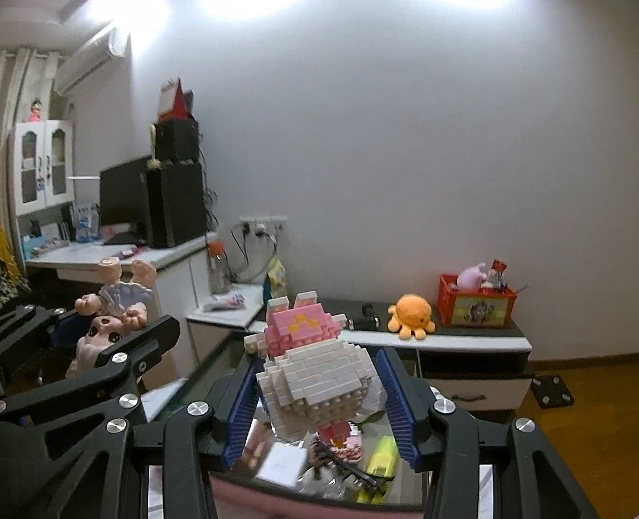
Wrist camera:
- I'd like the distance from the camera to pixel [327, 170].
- Approx. 1230 mm.
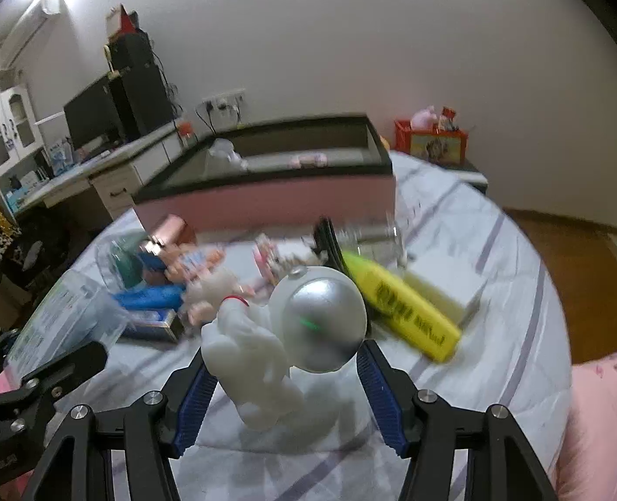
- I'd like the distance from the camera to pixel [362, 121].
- Approx. 390 mm.
